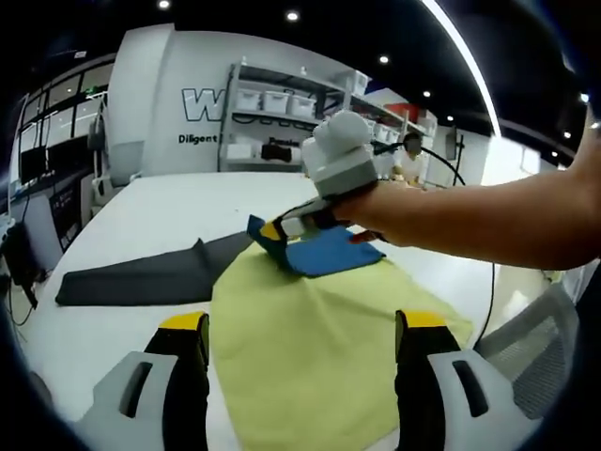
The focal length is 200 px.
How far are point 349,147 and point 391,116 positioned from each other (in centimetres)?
376.0

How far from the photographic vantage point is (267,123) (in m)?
2.497

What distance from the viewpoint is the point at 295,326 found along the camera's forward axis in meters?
0.221

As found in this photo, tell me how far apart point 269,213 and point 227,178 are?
0.474 meters

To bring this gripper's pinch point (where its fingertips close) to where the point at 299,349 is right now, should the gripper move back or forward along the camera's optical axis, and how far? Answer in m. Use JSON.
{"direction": "forward", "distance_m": 0.066}

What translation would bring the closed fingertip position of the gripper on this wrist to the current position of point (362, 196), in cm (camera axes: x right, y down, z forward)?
(5.8, -7.8, 6.0)

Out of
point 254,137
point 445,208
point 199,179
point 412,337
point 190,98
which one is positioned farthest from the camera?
point 254,137

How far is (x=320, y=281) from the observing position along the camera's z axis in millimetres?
308

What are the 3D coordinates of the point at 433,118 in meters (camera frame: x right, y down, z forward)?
(3.466, -2.880, 3.984)

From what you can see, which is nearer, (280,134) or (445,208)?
(445,208)

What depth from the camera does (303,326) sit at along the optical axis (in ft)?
0.729

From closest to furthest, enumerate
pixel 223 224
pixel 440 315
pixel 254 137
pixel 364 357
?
pixel 364 357 < pixel 440 315 < pixel 223 224 < pixel 254 137

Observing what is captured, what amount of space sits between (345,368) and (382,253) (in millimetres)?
270

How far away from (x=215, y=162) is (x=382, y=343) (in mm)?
2693

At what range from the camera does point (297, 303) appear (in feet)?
0.850

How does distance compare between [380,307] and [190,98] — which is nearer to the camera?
[380,307]

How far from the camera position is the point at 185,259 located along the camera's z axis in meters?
0.295

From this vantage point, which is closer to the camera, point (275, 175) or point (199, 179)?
point (199, 179)

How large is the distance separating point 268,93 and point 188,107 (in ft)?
3.484

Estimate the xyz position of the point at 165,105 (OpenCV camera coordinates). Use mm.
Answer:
(-1714, -1477, 1670)

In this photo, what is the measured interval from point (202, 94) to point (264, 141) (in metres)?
1.126

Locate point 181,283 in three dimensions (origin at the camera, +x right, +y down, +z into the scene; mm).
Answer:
(-181, 84, 244)

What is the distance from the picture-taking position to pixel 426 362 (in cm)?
5.4

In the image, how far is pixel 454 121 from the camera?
394.7 cm

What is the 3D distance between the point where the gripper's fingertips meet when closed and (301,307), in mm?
140

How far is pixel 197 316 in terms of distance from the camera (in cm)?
9.3

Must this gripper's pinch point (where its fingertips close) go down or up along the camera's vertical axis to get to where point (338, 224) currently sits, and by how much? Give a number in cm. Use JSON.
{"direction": "up", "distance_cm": 5.2}
